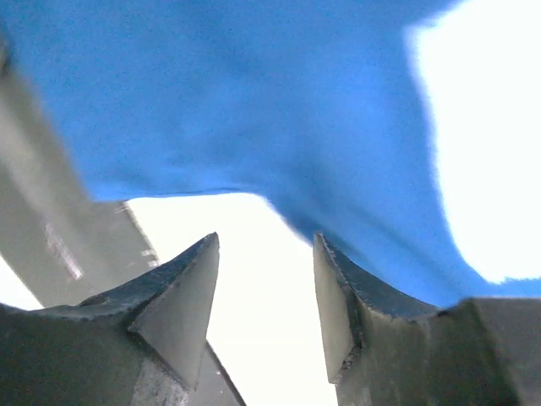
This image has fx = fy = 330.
| real distance point [505, 351] to point [316, 202] | 185 millimetres. |
| real distance point [239, 213] to point [146, 386] | 167 millimetres. |
| real distance point [269, 267] to point [133, 250] | 105 millimetres. |
